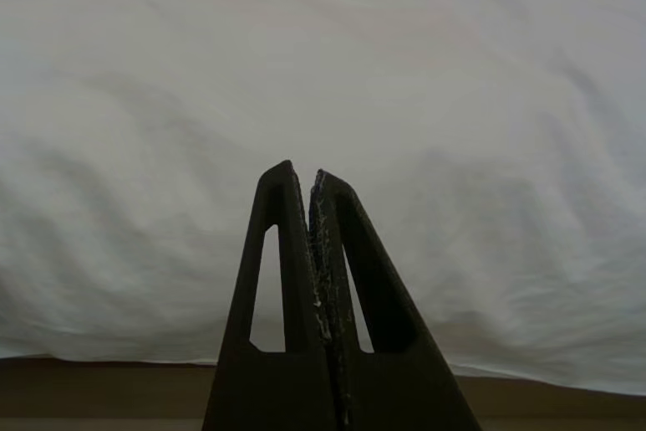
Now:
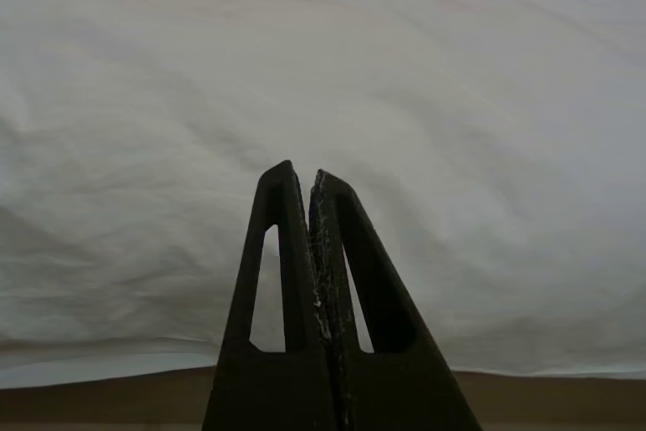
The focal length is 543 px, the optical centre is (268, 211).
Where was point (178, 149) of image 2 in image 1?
out of view
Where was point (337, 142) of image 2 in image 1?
[31, 129]
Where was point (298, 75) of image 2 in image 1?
[9, 63]
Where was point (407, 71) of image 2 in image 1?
[128, 58]
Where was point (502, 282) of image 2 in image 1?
[208, 270]
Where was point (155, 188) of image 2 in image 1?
out of view
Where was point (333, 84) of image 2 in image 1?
[44, 71]
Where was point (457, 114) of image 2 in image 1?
[169, 100]
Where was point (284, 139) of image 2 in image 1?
out of view
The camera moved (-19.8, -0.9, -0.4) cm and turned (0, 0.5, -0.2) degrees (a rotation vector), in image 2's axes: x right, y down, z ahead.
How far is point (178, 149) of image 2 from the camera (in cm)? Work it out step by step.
In image 1: out of view, so can't triangulate
Depth ≈ 34.2 cm
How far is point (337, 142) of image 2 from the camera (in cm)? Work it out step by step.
In image 1: (31, 129)
Lens distortion: small
Corrected for the turn = (31, 129) rotated by (0, -0.5, 0.2) degrees = (26, 128)
Parallax in x = 26 - 337 = -311 px
Pixels from centre = 26 - 268 = -242 px
Depth = (focal length · move right - pixels from centre · move ahead) / parallax = (543 · (-19.8) - (-242) · (-0.4)) / (-311) = (-10751.4 - 96.8) / (-311) = -10848.2 / (-311) = 34.9 cm
